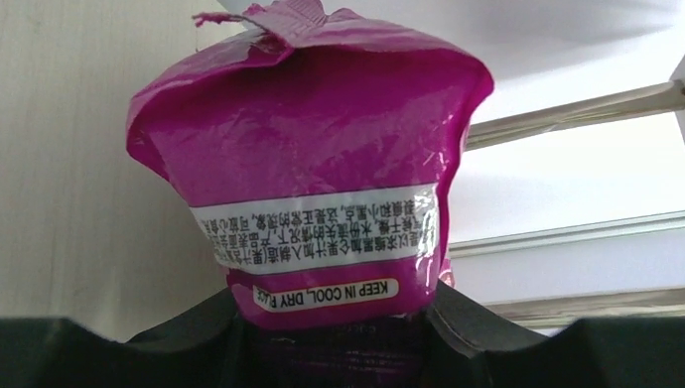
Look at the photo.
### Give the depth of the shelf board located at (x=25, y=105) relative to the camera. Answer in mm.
about 124 millimeters

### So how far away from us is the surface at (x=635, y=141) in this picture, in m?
about 0.539 meters

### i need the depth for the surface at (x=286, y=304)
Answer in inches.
about 3.2 inches

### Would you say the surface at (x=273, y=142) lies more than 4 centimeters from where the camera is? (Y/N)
Y

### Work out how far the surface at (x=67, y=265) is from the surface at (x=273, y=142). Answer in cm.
about 9.1 centimeters

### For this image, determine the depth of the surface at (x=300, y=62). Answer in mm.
about 75 millimeters

